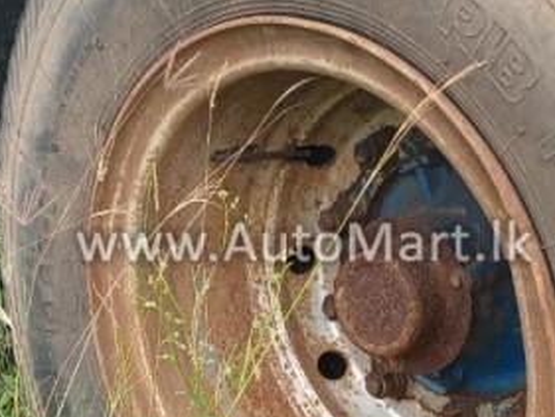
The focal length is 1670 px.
The range from the camera to the blue hub center @ <482, 263> is one hundred seventy-seven centimetres.
